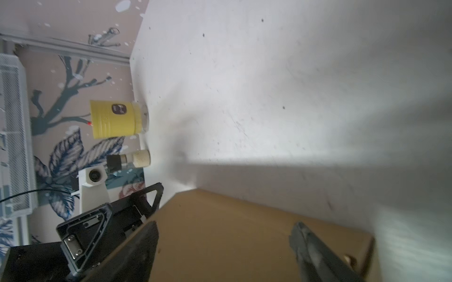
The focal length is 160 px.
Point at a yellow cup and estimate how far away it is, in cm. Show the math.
Pixel: (118, 118)
Endpoints: (118, 101), (121, 135)
Apparent span = sqrt((121 - 118)**2 + (135 - 101)**2) = 34 px
True span ~ 10.5 cm
Depth = focal length * true span / apparent span = 160 * 10.5 / 34 = 49.4 cm
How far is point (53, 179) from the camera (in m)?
0.579
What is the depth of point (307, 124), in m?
0.152
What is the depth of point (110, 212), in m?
0.206
